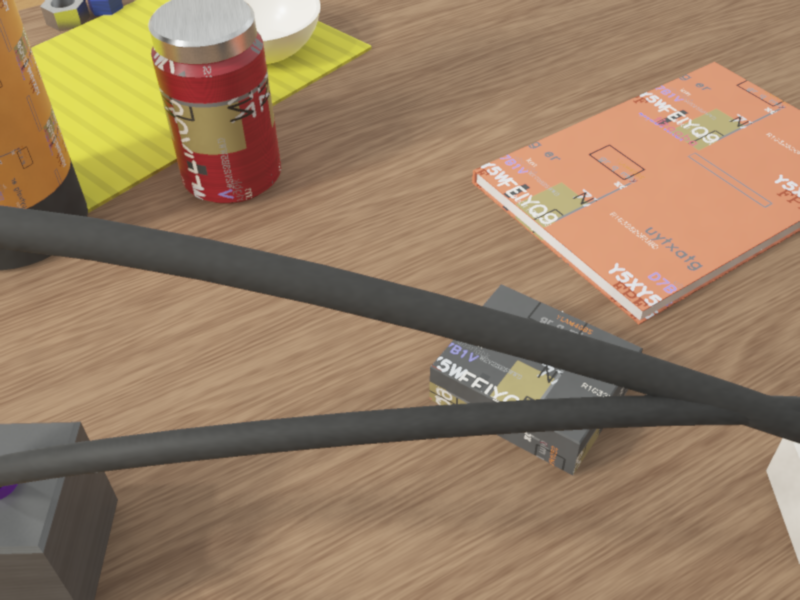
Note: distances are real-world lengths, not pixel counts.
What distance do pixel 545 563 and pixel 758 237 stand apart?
10.00 inches

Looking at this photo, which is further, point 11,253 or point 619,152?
point 619,152

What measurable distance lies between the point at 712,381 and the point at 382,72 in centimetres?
47.3

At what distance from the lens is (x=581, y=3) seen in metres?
0.76

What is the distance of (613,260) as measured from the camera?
20.42 inches

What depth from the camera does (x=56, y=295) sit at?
52.4 centimetres

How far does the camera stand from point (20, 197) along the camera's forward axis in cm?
50.7

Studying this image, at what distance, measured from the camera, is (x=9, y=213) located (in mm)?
239

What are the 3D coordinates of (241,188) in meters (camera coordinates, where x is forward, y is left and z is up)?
(0.566, 0.102, 0.072)

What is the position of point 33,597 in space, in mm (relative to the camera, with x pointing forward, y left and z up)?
(363, 151, -123)

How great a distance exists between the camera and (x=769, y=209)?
0.55 meters

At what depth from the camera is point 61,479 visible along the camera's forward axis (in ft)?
1.17

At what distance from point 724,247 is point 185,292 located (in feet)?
1.06

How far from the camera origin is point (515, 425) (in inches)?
10.13

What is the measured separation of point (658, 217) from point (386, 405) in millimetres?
215

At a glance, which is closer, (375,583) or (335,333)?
(375,583)

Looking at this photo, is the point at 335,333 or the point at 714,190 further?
the point at 714,190
